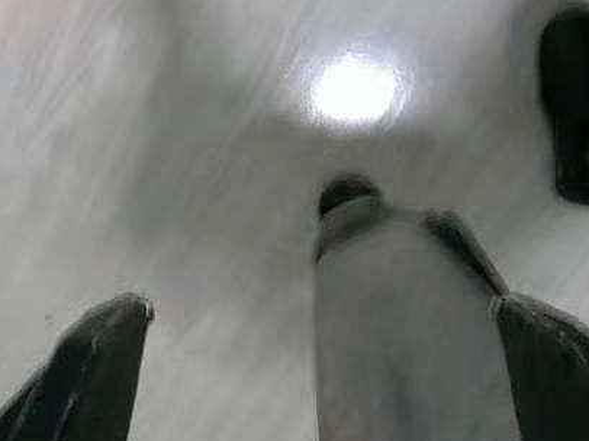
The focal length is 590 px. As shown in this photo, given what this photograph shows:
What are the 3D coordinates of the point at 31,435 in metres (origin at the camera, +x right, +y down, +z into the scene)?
(-0.032, 0.026, 0.070)

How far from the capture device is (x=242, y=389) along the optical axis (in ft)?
2.186

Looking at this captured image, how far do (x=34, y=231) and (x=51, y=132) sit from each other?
109 mm

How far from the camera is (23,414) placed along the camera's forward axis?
7.3 centimetres

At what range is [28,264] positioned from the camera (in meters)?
0.633

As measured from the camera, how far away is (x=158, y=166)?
592 mm

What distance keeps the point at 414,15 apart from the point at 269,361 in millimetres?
390

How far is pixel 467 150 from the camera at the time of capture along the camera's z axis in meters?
0.599

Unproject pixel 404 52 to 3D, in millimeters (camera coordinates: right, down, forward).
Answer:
(105, -161, 573)

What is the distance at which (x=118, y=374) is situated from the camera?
9.2 centimetres

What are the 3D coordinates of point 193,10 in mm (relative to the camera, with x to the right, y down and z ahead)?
(-95, -198, 559)

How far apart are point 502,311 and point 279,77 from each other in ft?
1.626

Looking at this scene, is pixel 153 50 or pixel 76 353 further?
pixel 153 50

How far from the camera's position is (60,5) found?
0.564 metres

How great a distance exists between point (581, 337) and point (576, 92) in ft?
1.648

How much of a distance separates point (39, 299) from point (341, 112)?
38.2 cm

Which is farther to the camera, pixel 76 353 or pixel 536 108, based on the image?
pixel 536 108

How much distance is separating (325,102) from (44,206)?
12.25 inches

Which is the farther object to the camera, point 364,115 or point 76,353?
point 364,115

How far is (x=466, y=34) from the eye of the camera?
569 millimetres

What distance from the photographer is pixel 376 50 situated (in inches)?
22.52
